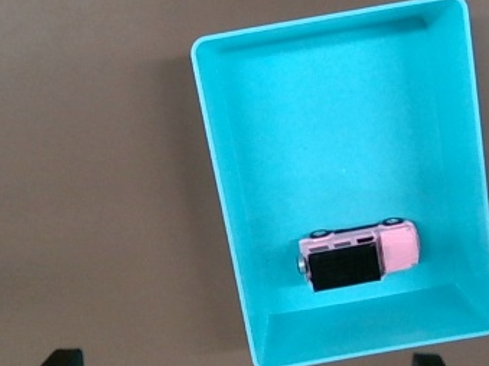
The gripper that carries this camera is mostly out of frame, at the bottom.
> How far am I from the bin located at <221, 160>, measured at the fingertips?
Close to 13.8 inches.
